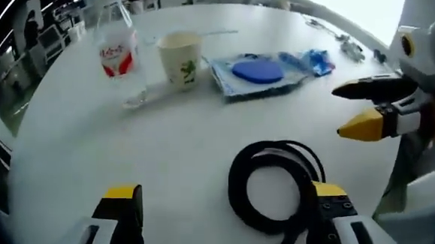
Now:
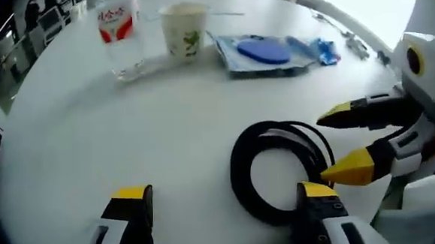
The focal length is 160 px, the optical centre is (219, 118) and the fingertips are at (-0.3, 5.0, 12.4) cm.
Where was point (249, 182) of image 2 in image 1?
[246, 198]
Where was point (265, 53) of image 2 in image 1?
[259, 73]
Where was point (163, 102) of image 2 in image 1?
[166, 129]
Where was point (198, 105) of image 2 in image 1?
[198, 131]
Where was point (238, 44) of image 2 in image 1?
[233, 66]
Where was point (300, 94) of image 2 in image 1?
[294, 111]
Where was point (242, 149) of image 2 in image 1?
[239, 168]
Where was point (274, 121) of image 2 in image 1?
[270, 140]
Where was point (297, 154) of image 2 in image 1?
[291, 171]
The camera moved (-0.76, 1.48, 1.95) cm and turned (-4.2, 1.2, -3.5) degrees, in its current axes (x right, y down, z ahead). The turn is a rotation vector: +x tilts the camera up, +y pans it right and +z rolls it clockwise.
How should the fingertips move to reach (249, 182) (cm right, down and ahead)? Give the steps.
Same point in image 1: (246, 198)
Lens distortion: significant, but it mostly cancels in the depth
Corrected for the turn = (246, 198) rotated by (4.2, -1.2, 3.5) degrees = (237, 185)
Shift in x = 237 - 249 = -12 px
Pixels from centre = 237 - 219 = 18 px
Depth = (focal length * move right - pixels from centre * move ahead) / shift = (160 * (-0.76) - 18 * 1.95) / (-12) = (-121.6 - 35.1) / (-12) = -156.7 / (-12) = 13.1 cm
Right of the camera ~ 2.6 cm
Down from the camera ~ 5.6 cm
Offset = (right, down, depth) - fingertips = (2.6, 5.6, 13.1) - (-0.3, 5.0, 12.4) = (2.9, 0.6, 0.7) cm
Would closing now pinch that exact spot? maybe
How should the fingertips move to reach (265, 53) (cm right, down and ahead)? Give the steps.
Same point in image 1: (259, 73)
Lens distortion: too large to triangulate
Depth ~ 24.9 cm
Right of the camera ~ 7.8 cm
Down from the camera ~ -11.1 cm
Offset = (right, down, depth) - fingertips = (7.8, -11.1, 24.9) - (-0.3, 5.0, 12.4) = (8.1, -16.1, 12.5) cm
Would closing now pinch that exact spot? no
